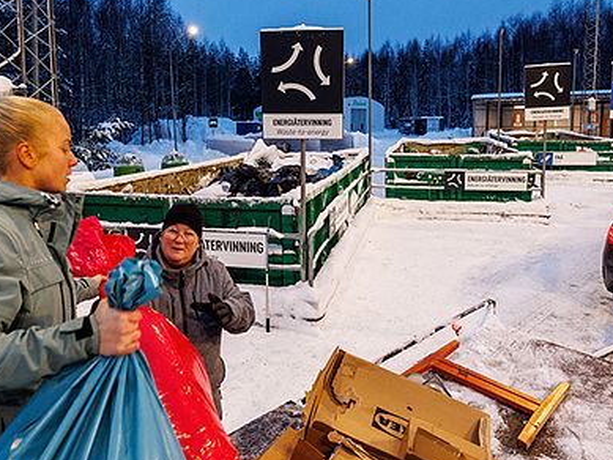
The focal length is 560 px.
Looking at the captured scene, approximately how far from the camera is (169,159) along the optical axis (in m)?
19.8

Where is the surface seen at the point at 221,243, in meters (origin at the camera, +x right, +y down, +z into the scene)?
(-0.89, 0.13, 5.84)

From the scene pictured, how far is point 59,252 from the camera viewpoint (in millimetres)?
1508

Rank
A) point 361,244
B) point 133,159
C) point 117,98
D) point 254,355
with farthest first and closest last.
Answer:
point 117,98 → point 133,159 → point 361,244 → point 254,355

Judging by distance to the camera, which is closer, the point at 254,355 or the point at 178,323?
the point at 178,323

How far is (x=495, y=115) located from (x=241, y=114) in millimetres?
38216

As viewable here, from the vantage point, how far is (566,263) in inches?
316

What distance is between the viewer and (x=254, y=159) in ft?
41.2

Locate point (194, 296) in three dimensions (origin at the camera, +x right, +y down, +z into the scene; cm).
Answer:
(-54, 32, 272)

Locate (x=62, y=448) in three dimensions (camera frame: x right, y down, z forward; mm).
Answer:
(-522, 465, 1221)

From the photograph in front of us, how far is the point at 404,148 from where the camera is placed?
18.1 m

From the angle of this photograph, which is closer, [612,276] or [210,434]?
[210,434]

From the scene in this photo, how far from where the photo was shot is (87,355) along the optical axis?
1.23 meters

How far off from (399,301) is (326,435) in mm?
4316

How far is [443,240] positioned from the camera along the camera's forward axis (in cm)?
964

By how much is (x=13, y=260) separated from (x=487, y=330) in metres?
3.22

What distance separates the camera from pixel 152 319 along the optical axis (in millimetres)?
1664

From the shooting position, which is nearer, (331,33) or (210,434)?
(210,434)

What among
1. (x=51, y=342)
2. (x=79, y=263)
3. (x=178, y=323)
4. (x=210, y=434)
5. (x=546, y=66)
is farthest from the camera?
(x=546, y=66)

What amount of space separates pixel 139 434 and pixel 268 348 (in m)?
3.89

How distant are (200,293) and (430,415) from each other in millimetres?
1192

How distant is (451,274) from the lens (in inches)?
297

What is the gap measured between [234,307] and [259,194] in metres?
6.71
